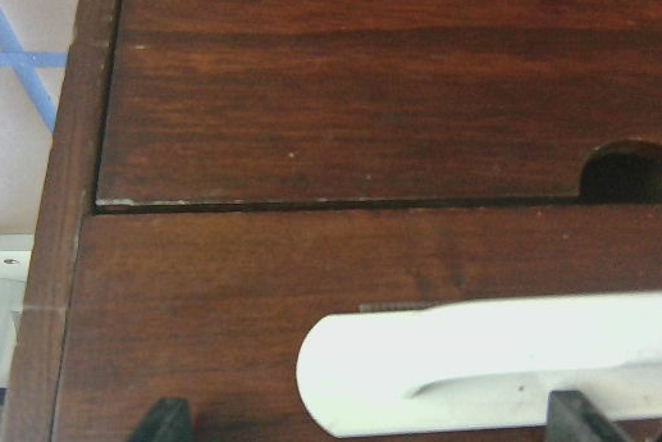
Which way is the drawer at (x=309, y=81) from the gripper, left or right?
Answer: left
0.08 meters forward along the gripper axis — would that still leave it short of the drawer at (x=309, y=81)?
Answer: No.
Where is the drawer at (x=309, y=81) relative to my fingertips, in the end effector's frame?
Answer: Left by 0.016 meters; up by 0.083 meters; forward by 0.048 meters.
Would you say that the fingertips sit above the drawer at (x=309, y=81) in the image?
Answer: No.
